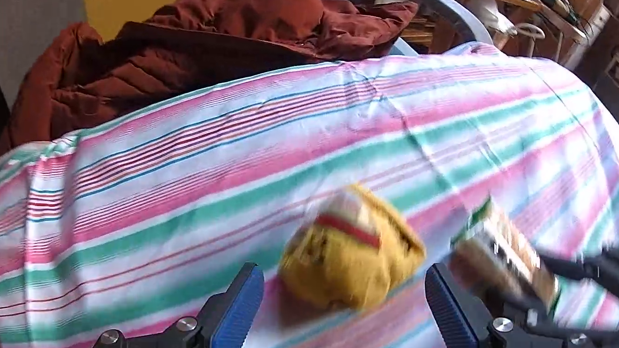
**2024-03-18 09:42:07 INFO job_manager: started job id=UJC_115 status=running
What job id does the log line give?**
The log line gives the job id as UJC_115.

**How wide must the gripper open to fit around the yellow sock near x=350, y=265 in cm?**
7.2

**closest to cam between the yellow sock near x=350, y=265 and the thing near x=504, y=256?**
yellow sock

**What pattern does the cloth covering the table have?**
It has stripes in pink, green, blue and red on a white background.

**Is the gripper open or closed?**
It is open.

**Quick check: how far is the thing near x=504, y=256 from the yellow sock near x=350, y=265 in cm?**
11.8

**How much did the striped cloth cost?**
Can't tell from the photo.

